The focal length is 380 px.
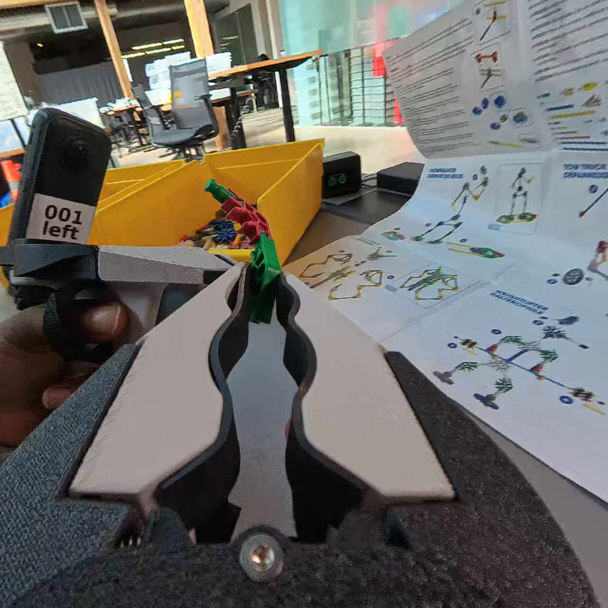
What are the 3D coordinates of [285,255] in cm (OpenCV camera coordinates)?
(-2.7, -6.0, 47.4)

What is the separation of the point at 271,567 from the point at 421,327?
0.994ft

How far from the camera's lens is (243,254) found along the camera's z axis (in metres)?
0.389

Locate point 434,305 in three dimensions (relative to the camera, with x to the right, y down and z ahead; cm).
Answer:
(11.3, 0.2, 35.9)

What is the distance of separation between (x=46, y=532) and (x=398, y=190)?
2.149 feet

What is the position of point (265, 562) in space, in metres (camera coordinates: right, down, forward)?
(-0.006, 0.036, 0.051)

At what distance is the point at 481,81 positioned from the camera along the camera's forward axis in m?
0.377

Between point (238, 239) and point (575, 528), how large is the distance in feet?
1.477

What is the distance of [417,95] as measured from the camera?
46.5 centimetres

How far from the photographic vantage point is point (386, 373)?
91mm

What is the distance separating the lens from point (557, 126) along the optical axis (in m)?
0.346

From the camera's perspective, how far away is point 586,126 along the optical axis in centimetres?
32.3

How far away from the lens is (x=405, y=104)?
0.493 m

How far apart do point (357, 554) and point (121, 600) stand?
1.22 inches

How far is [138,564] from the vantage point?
48 millimetres

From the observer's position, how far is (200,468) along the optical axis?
0.065 meters

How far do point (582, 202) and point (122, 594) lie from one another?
0.421 meters
